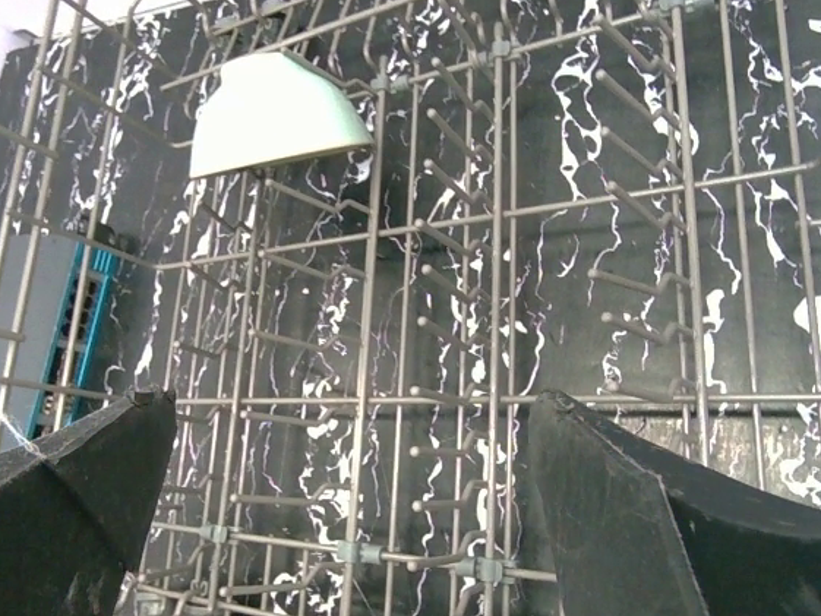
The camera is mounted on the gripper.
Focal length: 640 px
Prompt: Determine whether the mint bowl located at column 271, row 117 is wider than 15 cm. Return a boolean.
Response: False

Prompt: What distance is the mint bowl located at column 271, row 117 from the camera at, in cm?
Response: 36.1 cm.

